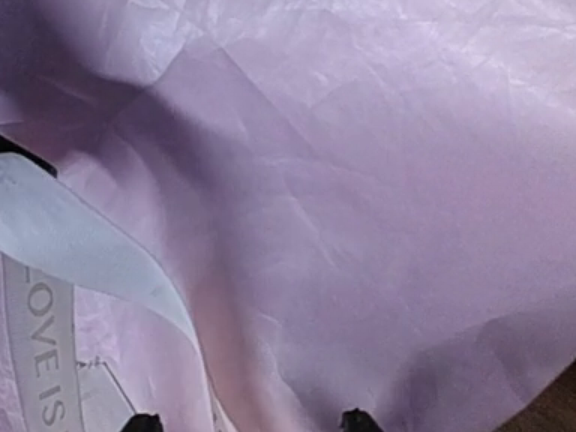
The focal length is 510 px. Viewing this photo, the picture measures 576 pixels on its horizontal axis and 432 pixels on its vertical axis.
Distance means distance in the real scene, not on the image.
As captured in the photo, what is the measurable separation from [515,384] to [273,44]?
110mm

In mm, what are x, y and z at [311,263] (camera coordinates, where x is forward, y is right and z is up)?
(127, 6, -12)

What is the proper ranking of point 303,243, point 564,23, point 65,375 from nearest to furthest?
point 564,23 < point 303,243 < point 65,375

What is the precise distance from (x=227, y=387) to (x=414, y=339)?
0.051 metres

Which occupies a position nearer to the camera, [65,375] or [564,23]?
[564,23]

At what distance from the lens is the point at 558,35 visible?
4.02 inches

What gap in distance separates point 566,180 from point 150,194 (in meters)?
0.120

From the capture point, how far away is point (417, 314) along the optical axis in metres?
0.114

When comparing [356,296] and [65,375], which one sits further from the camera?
[65,375]

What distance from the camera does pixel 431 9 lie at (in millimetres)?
115

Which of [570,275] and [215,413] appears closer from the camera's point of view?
[570,275]

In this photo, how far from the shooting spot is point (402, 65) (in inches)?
4.78

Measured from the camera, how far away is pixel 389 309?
0.381 feet

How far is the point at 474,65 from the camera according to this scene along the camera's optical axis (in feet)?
0.370

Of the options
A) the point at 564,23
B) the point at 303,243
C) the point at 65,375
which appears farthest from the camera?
the point at 65,375

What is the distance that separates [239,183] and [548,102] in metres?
0.084

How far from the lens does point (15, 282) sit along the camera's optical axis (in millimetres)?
174

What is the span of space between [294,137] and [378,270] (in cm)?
4.3

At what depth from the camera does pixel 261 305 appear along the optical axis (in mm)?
130

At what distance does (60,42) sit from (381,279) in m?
0.150

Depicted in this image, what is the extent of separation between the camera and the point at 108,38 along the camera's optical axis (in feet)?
0.548

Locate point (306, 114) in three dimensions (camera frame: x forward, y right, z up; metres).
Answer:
(0.135, 0.005, 0.027)

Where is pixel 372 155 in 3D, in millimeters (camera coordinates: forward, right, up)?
(126, 21, 15)
